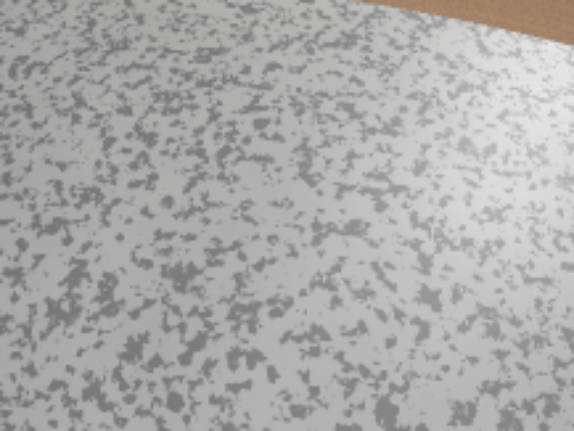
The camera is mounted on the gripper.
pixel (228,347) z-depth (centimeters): 23.9
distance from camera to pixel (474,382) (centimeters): 23.2
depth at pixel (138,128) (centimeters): 30.5
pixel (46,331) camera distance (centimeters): 24.1
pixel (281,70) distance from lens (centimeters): 33.4
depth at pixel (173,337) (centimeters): 24.1
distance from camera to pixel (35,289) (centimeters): 25.2
